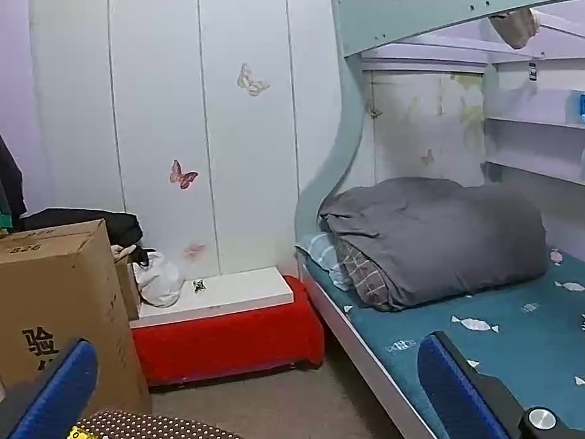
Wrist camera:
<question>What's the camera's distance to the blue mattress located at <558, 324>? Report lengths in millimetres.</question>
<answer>1026</answer>
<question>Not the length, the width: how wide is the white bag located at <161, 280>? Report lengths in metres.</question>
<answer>0.222</answer>
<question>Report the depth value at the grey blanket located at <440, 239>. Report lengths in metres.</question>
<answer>1.315</answer>
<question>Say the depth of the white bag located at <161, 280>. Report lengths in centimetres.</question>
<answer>158.3</answer>
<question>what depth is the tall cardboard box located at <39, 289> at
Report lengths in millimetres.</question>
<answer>1006</answer>
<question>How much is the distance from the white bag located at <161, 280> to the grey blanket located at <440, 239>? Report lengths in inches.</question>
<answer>43.1</answer>
